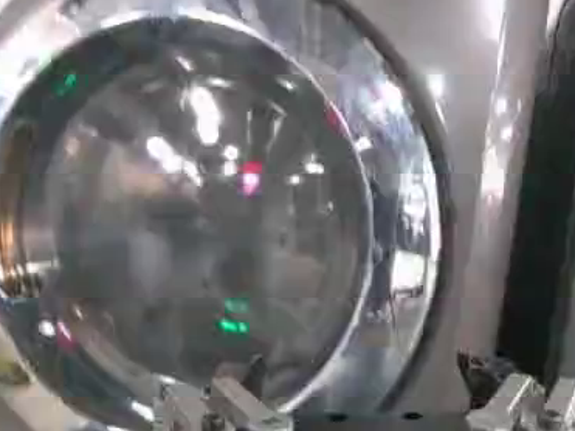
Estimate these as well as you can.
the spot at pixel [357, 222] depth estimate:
21.3 in
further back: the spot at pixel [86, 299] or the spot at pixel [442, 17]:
The spot at pixel [86, 299]
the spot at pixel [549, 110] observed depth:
22.7 in
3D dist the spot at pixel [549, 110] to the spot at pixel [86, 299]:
23.5 in
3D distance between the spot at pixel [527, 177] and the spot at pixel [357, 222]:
9.0 in
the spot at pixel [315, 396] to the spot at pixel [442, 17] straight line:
16.2 in
